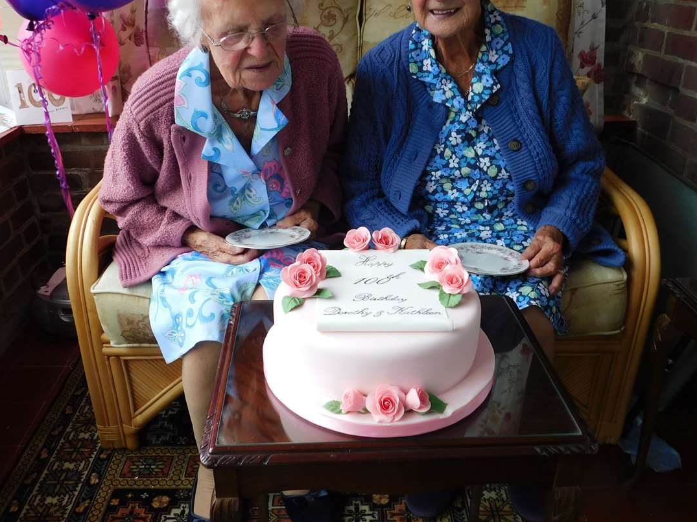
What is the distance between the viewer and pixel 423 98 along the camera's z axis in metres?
1.54

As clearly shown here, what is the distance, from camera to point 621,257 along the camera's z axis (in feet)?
4.97

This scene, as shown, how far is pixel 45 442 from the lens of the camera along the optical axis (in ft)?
5.54

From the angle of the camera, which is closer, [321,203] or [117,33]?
[321,203]

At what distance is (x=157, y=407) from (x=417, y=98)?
1.10 metres

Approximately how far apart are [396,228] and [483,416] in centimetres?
71

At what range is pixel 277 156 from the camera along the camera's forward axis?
1493mm

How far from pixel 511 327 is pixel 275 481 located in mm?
536

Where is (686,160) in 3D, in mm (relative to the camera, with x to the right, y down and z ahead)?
(1080, -322, 1897)

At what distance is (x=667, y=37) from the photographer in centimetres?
199

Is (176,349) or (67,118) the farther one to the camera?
(67,118)

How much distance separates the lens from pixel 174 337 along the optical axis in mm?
1345

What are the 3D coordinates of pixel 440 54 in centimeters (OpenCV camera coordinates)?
(25, -55, 155)

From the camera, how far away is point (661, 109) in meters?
2.04

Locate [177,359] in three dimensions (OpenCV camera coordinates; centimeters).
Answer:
(-43, 25, 147)

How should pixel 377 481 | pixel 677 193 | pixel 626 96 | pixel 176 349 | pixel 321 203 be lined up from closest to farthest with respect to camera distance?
pixel 377 481 → pixel 176 349 → pixel 321 203 → pixel 677 193 → pixel 626 96

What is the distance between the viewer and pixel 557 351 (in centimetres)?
158

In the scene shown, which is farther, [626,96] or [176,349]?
[626,96]

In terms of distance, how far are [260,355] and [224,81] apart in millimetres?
738

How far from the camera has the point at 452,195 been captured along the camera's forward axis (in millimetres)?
1591

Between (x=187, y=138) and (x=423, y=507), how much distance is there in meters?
1.08

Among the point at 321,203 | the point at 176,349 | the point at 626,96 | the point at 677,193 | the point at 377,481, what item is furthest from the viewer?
the point at 626,96

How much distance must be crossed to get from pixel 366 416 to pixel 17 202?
1.86 m
